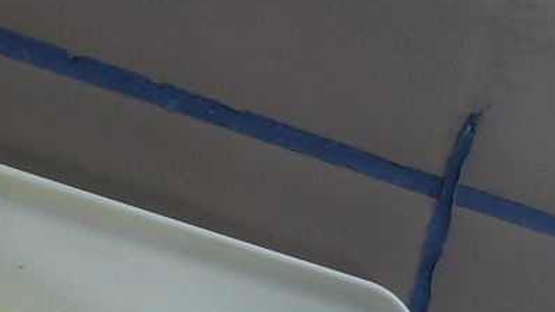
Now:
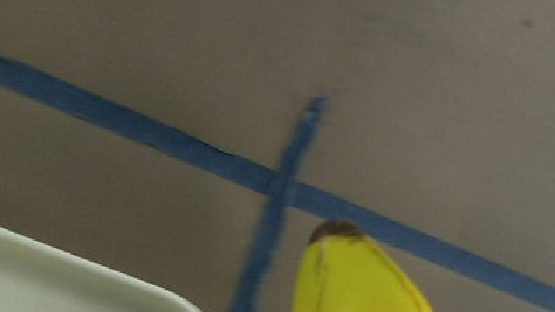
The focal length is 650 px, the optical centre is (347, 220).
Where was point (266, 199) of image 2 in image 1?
[436, 201]
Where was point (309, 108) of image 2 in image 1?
[467, 122]
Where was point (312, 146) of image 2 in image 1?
[470, 154]
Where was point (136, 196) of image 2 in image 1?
[341, 208]
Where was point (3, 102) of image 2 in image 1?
[240, 143]
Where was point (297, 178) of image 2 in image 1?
[460, 182]
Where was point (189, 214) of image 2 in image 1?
[381, 219]
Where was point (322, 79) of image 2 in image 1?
[475, 96]
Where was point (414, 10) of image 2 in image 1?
[547, 27]
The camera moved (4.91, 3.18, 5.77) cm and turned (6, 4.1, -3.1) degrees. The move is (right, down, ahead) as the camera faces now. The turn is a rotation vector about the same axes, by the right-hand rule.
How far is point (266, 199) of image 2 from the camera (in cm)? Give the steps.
Match in image 1: (436, 201)
Lens distortion: small
Without the rotation = (436, 201) rotated by (-6, -4.1, 3.1) degrees = (388, 273)
Shift in x = 388 - 266 = 122 px
Pixels from centre = 388 - 347 = 41 px
Depth = (focal length · move right - pixels from centre · move ahead) / shift = (650 · 4.91 - 41 · 5.77) / 122 = (3191.5 - 236.57) / 122 = 2954.93 / 122 = 24.2 cm
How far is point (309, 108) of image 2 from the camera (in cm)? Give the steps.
Match in image 1: (467, 122)
Lens distortion: small
Without the rotation = (467, 122) rotated by (-6, -4.1, 3.1) degrees = (422, 197)
Shift in x = 422 - 309 = 113 px
Pixels from centre = 422 - 347 = 75 px
Depth = (focal length · move right - pixels from centre · move ahead) / shift = (650 · 4.91 - 75 · 5.77) / 113 = (3191.5 - 432.75) / 113 = 2758.75 / 113 = 24.4 cm
